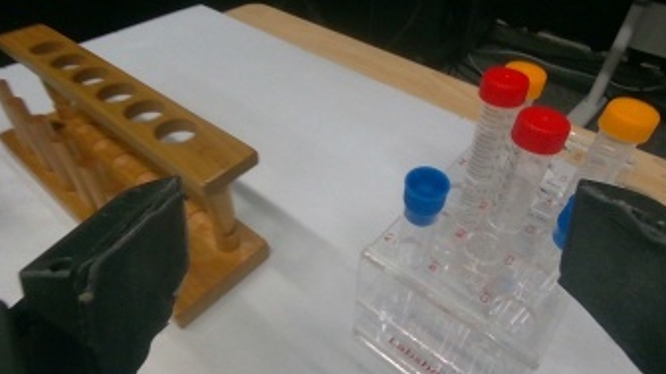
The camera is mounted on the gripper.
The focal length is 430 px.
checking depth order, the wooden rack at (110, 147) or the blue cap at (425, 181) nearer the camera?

The blue cap

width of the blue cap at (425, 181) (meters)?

0.015 m

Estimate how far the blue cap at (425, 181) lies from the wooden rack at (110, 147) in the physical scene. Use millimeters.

270 mm

